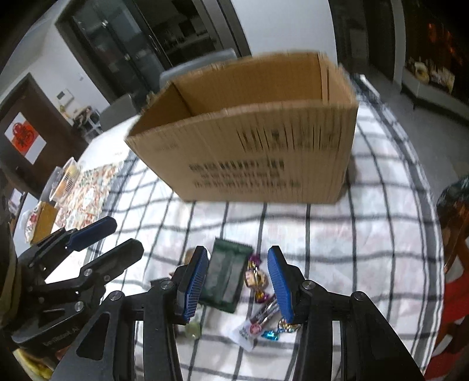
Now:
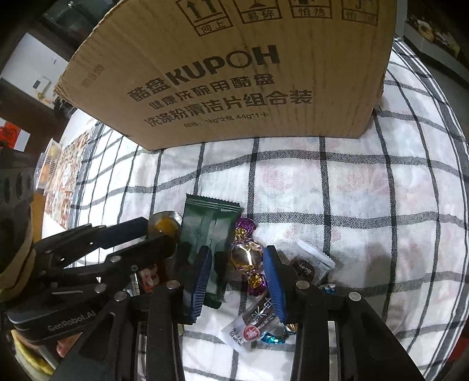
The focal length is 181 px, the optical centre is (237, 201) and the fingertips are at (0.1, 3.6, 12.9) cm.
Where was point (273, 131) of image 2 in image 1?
[276, 200]
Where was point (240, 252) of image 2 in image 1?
[250, 275]
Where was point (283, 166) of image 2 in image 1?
[281, 223]
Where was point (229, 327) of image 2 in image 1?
[239, 328]
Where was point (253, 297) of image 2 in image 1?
[257, 305]
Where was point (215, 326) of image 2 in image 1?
[228, 329]
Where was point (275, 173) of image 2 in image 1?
[276, 228]
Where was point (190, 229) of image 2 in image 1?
[217, 261]
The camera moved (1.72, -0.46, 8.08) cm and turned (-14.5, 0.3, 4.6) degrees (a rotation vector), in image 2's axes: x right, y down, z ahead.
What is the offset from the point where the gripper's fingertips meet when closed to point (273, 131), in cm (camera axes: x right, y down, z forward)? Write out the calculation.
Match in image 1: (276, 200)
Lens distortion: too large to triangulate
Depth ≈ 14.1 cm
Right of the camera ≈ 3.0 cm
Down from the camera ≈ -5.9 cm
Offset = (right, down, depth) - fingertips = (3.0, -5.9, 14.1) - (0.1, 3.6, 12.9) = (2.9, -9.5, 1.2) cm
If I closed now, would that point be between the fingertips? no
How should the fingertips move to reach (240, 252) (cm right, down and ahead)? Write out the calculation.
Match in image 1: (250, 275)
Lens distortion: too large to triangulate
Depth ≈ 13.1 cm
Right of the camera = (x - centre x) × depth / focal length = (240 - 237) × 13.1 / 181 = 0.2 cm
Down from the camera = (y - centre y) × depth / focal length = (252 - 201) × 13.1 / 181 = 3.7 cm
Offset = (right, down, depth) - fingertips = (0.2, 3.7, 13.1) - (0.1, 3.6, 12.9) = (0.1, 0.1, 0.2) cm
If I closed now, would that point be between the fingertips? yes
